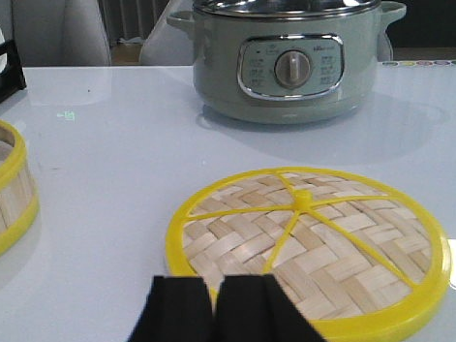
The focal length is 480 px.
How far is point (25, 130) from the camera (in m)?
0.629
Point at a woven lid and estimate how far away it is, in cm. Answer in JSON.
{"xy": [357, 254], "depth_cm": 33.4}
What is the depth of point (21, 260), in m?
0.396
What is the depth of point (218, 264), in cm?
34.1
